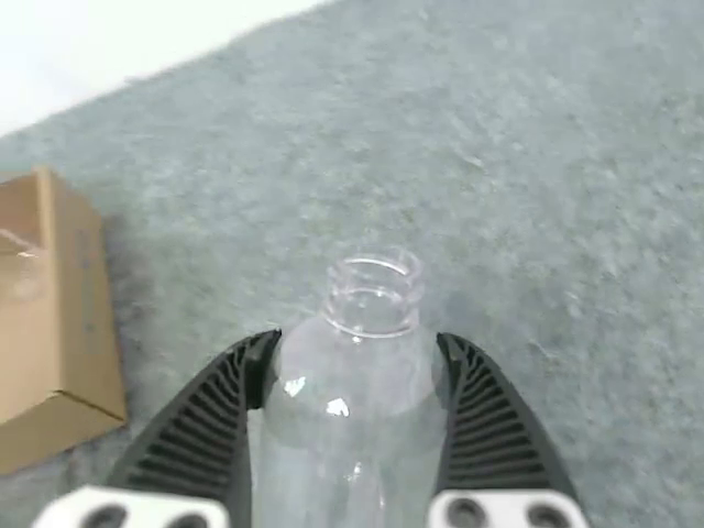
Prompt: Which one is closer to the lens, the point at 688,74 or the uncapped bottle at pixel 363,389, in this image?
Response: The uncapped bottle at pixel 363,389.

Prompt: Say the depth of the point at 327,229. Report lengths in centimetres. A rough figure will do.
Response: 29 cm.

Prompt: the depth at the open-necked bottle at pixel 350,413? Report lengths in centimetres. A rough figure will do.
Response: 11 cm.

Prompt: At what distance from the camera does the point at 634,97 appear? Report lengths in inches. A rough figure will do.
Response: 11 in.

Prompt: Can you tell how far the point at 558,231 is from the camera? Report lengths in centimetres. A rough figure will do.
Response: 26 cm.

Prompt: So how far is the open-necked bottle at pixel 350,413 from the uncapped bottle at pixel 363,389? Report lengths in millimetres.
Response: 6 mm.

